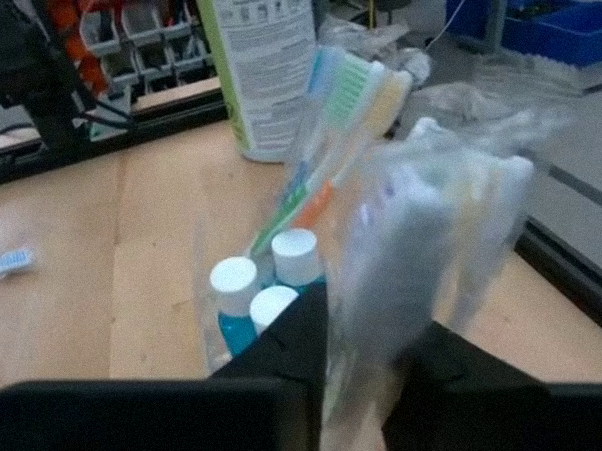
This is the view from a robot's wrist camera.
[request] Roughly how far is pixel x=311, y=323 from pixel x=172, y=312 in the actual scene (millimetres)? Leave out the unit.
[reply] 253
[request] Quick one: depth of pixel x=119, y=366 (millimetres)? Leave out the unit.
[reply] 275
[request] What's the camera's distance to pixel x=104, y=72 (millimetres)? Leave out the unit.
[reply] 1930
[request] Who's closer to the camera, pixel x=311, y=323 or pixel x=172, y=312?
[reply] pixel x=311, y=323
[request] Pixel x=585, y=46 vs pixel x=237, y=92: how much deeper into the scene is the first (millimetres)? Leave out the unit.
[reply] 1896
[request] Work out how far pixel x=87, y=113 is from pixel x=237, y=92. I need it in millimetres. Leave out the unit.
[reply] 246
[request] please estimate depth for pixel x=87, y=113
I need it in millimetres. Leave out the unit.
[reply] 522
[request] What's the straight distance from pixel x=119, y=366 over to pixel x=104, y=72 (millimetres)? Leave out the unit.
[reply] 2020
